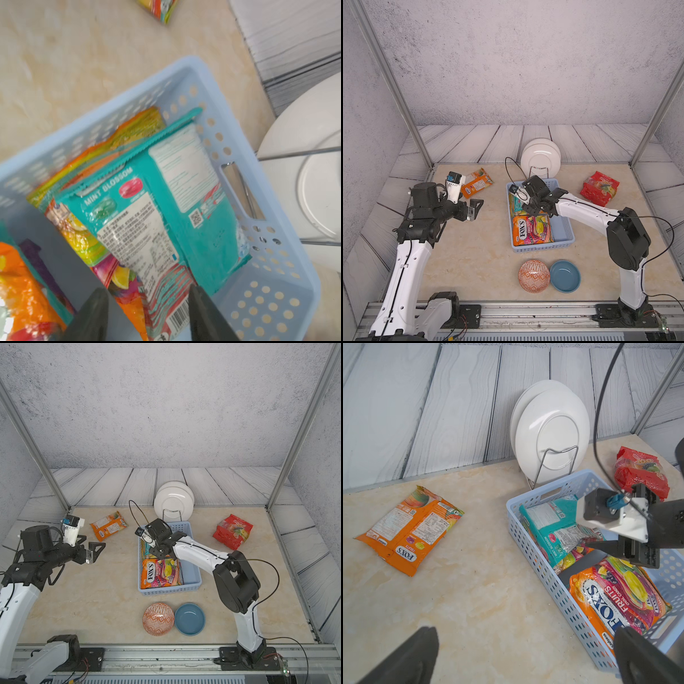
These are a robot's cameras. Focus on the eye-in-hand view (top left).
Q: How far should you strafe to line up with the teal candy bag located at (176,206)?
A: Right: 2.0 cm.
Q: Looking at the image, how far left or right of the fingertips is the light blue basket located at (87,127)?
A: Left: 3.6 cm.
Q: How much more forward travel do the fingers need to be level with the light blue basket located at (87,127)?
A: 4.5 cm.
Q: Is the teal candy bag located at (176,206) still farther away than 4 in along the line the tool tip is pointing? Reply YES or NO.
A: NO.
